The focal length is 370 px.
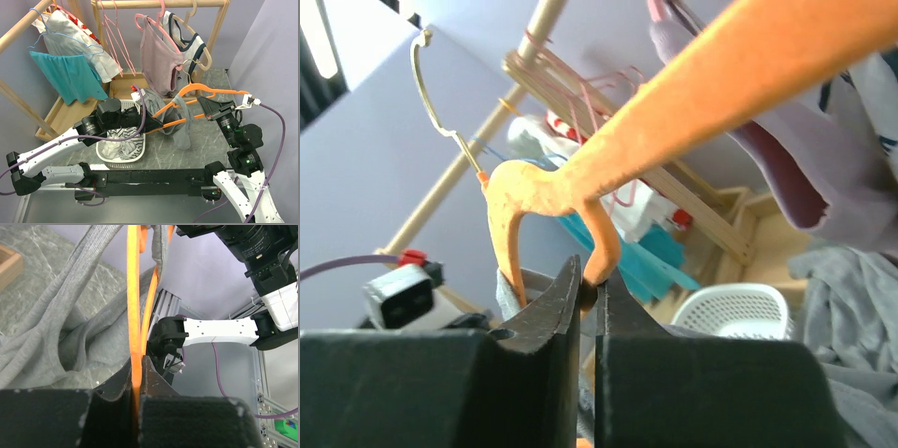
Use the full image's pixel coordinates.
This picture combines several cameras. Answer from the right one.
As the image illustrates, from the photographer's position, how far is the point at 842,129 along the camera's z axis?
33.7 centimetres

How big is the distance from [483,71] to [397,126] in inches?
10.55

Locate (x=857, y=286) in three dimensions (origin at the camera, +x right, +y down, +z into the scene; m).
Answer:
(0.306, 0.078, 0.443)

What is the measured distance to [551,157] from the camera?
0.638m

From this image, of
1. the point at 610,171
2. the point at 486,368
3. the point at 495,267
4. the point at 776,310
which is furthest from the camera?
the point at 495,267

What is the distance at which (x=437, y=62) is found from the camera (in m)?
0.939

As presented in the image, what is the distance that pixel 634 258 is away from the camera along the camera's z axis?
0.786 metres

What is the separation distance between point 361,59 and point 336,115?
290 mm

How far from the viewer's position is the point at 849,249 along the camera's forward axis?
0.481 meters

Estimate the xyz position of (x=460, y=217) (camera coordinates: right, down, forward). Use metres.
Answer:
(-0.339, -0.010, 0.852)

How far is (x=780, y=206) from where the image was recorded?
32.3cm

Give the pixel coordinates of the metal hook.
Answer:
(424, 96)

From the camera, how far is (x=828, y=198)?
0.305 meters

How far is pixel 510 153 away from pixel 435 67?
1.287ft

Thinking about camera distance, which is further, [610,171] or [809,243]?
[809,243]

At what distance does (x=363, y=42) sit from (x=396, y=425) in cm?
131.9

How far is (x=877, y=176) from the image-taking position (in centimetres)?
36.5

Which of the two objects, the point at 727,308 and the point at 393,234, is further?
the point at 393,234
